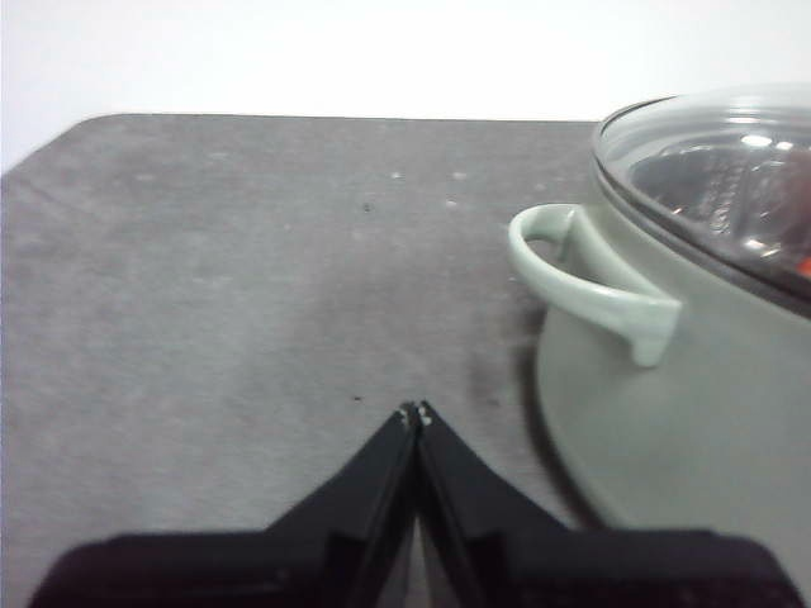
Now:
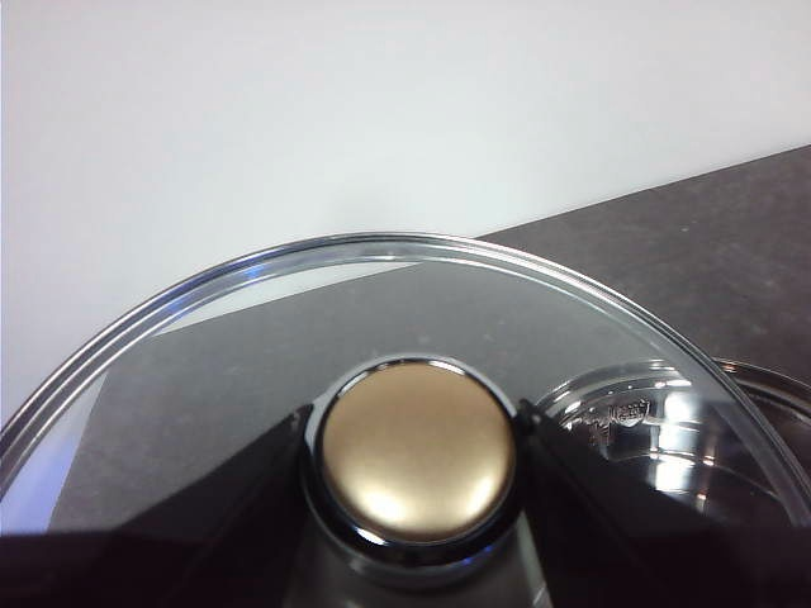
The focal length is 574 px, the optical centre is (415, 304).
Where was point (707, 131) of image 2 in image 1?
out of view
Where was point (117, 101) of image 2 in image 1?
out of view
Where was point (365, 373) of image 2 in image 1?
moved
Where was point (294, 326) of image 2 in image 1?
[303, 135]
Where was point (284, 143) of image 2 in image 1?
out of view
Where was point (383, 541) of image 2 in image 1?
moved
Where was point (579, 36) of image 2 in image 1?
out of view
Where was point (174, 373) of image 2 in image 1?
[146, 141]
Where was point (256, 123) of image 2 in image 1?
out of view
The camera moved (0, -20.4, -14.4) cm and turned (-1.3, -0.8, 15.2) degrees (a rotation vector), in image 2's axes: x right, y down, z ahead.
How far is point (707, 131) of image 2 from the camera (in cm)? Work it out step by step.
In image 1: out of view, so can't triangulate
Depth by eye ≈ 86.3 cm
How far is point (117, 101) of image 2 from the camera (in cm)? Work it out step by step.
In image 1: out of view, so can't triangulate
Depth by eye ≈ 68.2 cm
